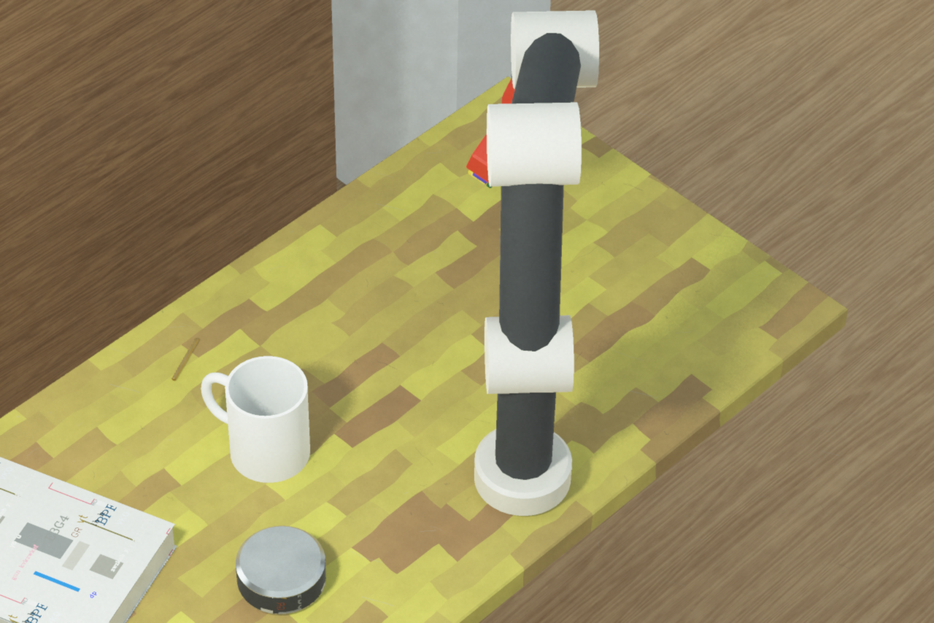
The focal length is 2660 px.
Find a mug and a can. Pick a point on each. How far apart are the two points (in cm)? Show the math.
Mug: pixel (264, 417), depth: about 255.3 cm
Can: pixel (281, 570), depth: about 251.0 cm
Difference across the image: about 14.3 cm
Depth difference = 255.3 - 251.0 = 4.3 cm
Straight-line distance = sqrt(difference across the image^2 + depth difference^2) = sqrt(14.3^2 + 4.3^2) = 14.9 cm
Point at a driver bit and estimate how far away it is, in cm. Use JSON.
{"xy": [184, 359], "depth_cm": 272.7}
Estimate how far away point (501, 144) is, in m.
2.325
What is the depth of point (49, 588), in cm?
249.2
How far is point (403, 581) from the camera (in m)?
2.547
